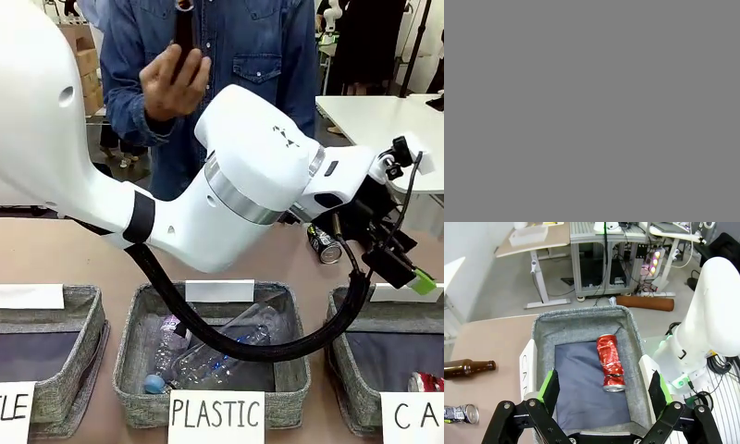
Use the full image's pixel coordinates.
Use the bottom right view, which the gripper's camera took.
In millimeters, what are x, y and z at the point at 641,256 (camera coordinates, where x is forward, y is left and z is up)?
(1296, -425, 681)

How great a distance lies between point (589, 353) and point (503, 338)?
0.843 ft

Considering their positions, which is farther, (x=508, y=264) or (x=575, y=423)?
(x=508, y=264)

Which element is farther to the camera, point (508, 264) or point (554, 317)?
point (508, 264)

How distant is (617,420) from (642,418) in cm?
5.5

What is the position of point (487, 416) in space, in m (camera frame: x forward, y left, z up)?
(0.324, 0.261, -0.202)

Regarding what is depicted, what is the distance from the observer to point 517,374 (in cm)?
39.0

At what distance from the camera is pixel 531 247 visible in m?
1.06

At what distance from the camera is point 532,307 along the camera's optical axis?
66.88 inches

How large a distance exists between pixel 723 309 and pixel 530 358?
1.184ft

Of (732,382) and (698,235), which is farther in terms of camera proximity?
(698,235)

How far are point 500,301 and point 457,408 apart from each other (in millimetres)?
1776

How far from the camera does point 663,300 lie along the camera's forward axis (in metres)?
1.61

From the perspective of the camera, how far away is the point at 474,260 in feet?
5.91

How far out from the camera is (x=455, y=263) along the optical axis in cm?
73.8

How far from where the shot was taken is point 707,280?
0.867 feet

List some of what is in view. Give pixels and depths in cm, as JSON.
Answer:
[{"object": "basket", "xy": [583, 316], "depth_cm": 38.5}, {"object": "black can", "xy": [460, 412], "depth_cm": 28.1}, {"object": "red can", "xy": [610, 362], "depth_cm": 36.2}, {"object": "brown bottle", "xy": [467, 368], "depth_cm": 34.7}]

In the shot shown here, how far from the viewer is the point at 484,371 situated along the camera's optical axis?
37.0 cm
